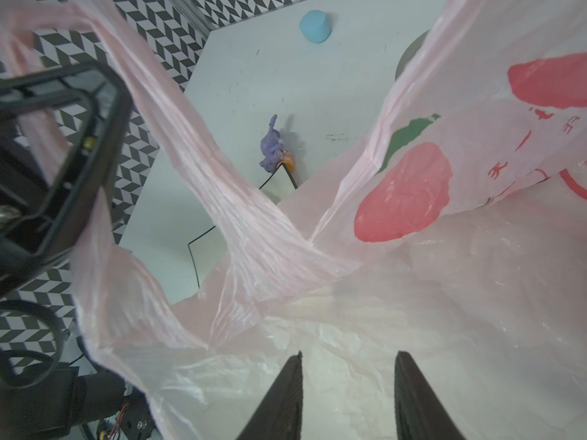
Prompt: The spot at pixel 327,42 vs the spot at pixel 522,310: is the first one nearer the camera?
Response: no

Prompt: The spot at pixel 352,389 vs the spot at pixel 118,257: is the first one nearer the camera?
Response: no

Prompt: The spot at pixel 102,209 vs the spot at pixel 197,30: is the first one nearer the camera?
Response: yes

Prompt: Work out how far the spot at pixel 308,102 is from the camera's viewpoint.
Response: 38.9 cm

